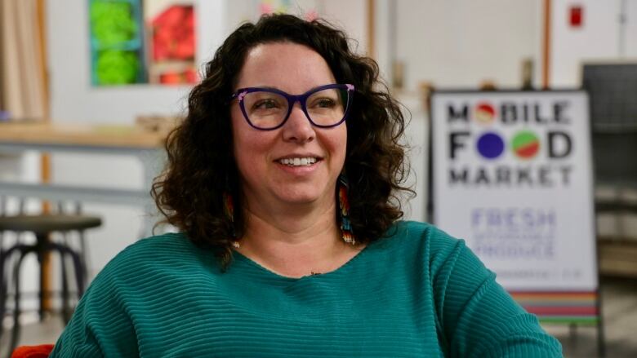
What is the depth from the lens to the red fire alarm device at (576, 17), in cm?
571.1
